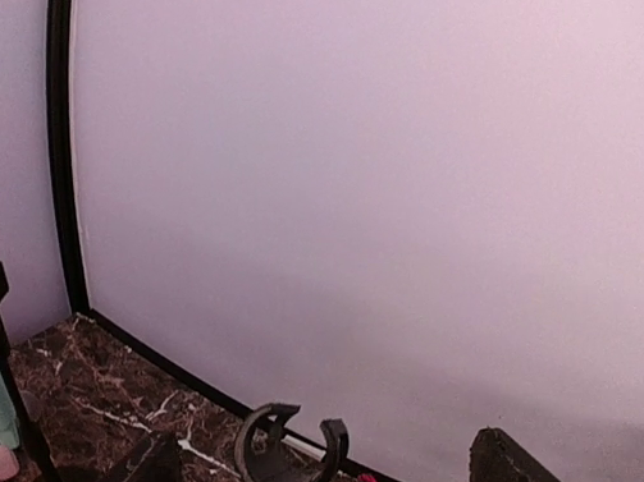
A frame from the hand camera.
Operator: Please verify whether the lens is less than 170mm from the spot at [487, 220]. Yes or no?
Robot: No.
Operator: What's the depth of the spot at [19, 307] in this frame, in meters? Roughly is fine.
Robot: 0.64
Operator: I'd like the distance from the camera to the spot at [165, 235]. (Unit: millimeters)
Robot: 571
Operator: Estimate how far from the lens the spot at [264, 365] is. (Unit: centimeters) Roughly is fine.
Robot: 56
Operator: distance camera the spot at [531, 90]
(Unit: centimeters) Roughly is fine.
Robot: 30
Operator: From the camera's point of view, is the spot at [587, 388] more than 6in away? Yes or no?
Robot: Yes.
